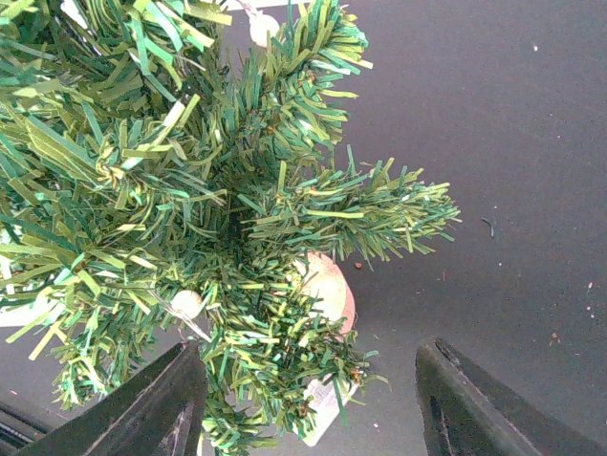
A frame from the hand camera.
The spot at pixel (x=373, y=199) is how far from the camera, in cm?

16.2

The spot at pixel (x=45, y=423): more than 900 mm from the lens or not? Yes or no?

no

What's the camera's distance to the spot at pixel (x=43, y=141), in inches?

3.0

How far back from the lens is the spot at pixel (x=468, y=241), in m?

0.369

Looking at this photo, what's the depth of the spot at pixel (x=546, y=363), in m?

0.302

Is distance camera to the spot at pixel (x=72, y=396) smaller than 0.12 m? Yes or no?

no

